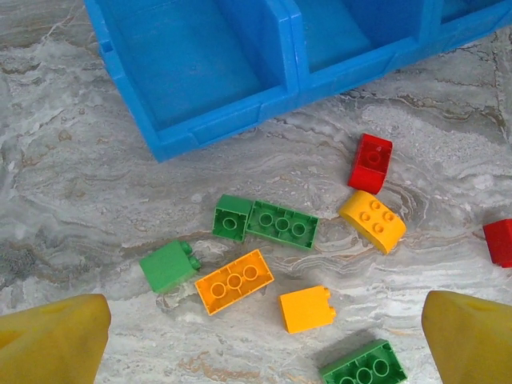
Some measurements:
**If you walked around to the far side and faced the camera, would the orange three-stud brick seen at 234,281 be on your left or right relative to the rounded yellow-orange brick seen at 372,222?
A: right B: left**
A

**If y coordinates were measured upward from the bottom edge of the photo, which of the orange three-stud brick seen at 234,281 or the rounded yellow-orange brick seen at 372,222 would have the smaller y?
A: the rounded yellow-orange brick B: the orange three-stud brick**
B

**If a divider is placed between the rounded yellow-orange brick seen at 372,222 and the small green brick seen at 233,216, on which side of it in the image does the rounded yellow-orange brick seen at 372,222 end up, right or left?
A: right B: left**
A

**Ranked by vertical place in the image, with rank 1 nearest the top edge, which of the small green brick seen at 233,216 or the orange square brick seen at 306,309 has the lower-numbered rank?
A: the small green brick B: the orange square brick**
A

